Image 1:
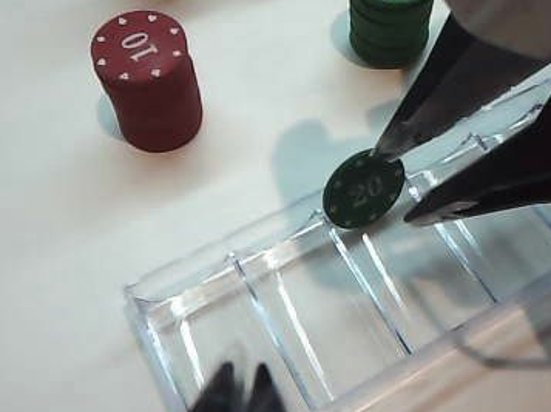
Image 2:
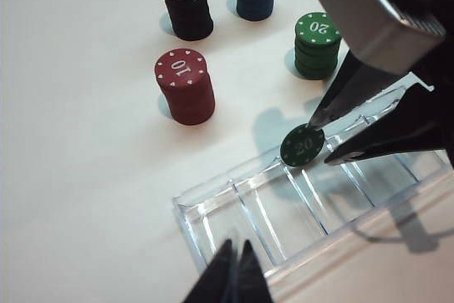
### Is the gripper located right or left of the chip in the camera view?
left

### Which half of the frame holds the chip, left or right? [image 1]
right

